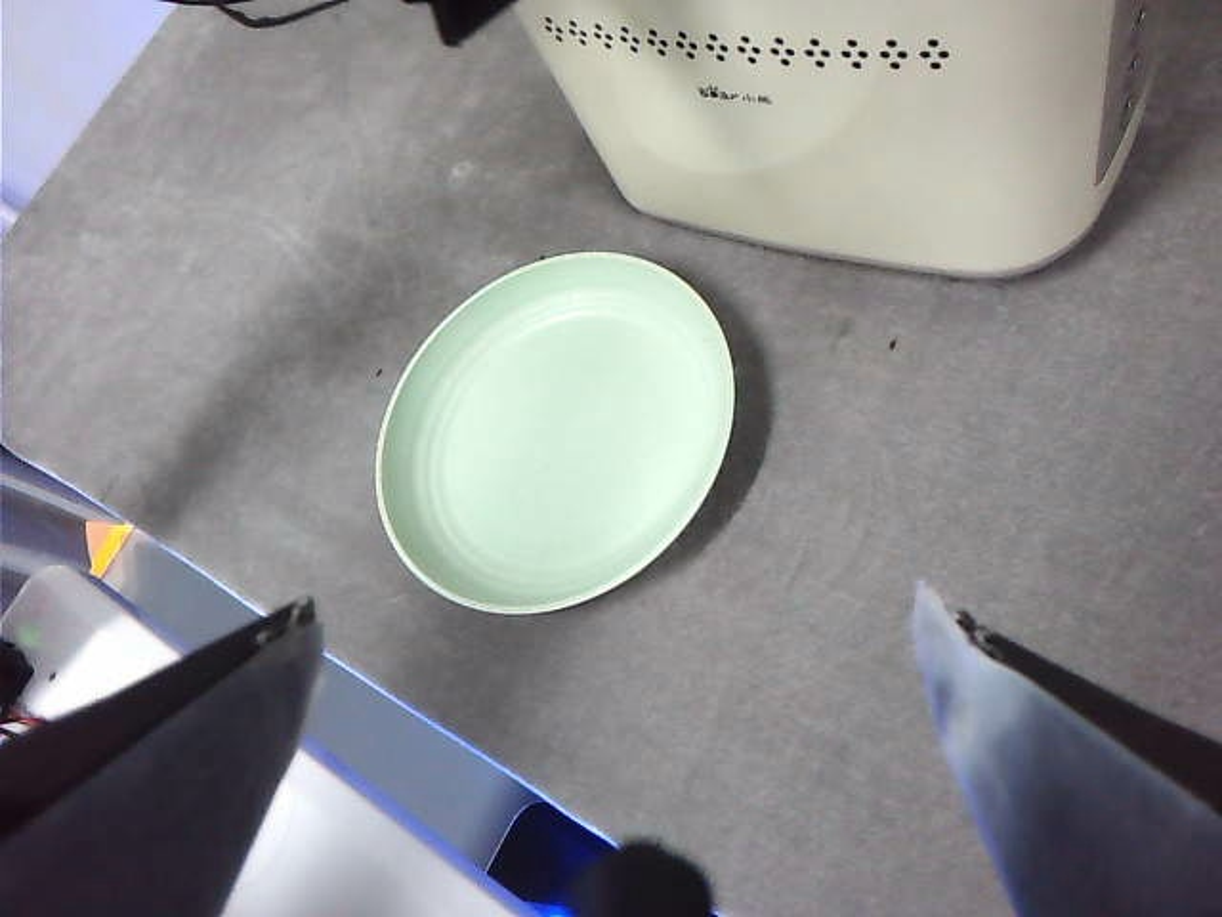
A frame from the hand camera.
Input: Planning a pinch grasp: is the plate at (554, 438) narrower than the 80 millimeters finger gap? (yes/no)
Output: no
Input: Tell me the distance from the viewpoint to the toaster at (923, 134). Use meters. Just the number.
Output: 0.314
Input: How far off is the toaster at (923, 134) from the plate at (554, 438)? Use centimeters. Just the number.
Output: 22.6
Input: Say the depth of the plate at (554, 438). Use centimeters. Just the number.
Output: 44.9
